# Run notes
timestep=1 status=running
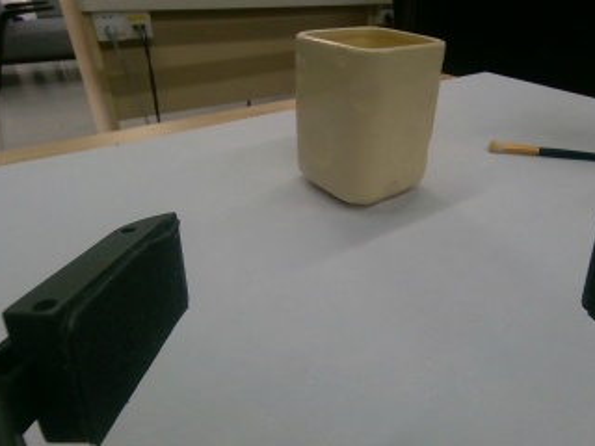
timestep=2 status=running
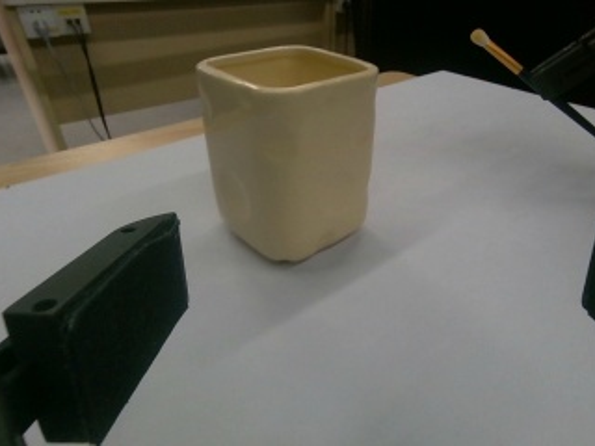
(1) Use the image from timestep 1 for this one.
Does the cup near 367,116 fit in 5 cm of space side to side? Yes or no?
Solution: no
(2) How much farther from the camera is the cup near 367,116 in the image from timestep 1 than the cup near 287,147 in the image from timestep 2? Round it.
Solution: 5 cm
